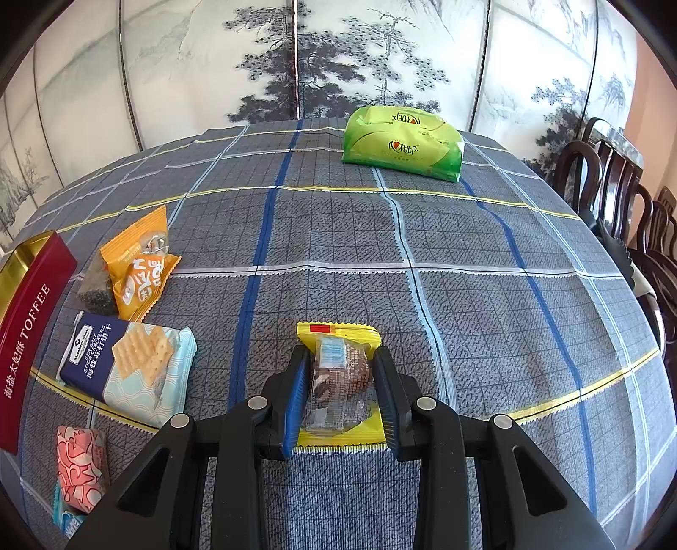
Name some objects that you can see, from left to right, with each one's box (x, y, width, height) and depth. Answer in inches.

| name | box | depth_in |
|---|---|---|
| orange snack packet | [100, 206, 81, 116] | 5.3 |
| green tissue pack | [342, 105, 122, 77] | 9.4 |

